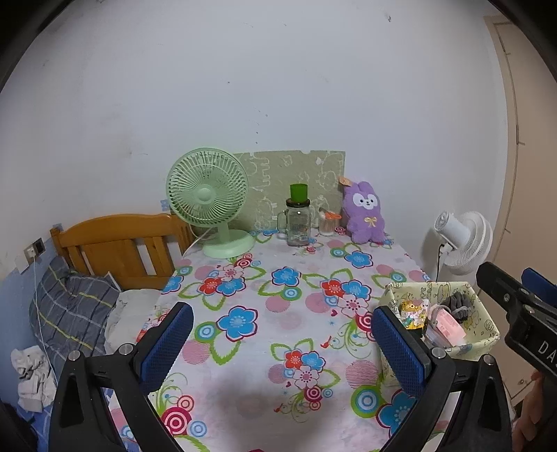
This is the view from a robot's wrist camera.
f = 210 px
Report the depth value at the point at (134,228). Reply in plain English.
I'd say 71.4 centimeters.
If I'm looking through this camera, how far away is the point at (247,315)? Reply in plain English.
Around 41.8 centimeters.
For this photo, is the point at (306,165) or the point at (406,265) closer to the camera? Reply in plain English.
Pretty sure it's the point at (406,265).
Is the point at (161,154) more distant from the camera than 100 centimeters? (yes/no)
No
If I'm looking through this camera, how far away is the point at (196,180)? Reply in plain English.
I'd say 47.1 centimeters.
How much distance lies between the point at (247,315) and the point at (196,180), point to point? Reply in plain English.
I get 33.1 centimeters.
